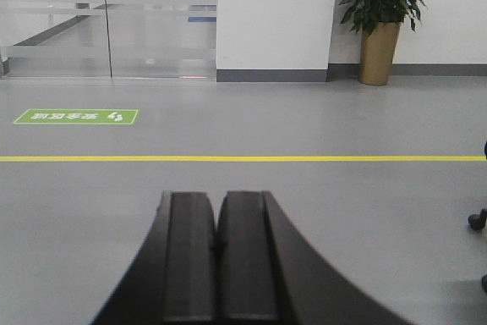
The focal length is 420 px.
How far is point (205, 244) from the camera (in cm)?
10.4
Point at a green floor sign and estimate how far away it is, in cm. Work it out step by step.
Position in the image: (77, 115)
Edge pixels: (19, 116), (137, 116)
Apparent size = 137 - 19 = 118 px
Physical size ≈ 75.2 cm
Depth = focal length * physical size / apparent size = 420 * 75.2 / 118 = 267.7 cm
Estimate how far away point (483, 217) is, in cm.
161.9
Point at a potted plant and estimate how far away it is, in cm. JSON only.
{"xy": [380, 21], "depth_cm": 329.9}
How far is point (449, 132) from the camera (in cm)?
256.3
